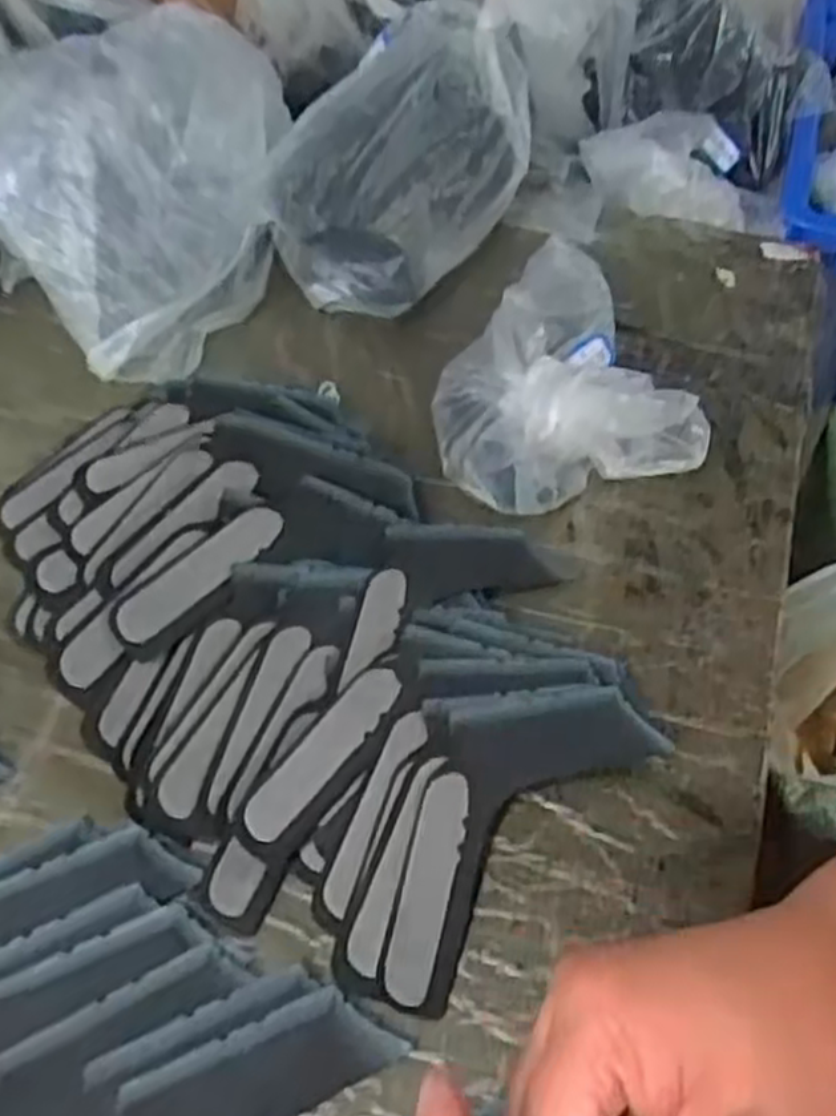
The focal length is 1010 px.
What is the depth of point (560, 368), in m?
0.538
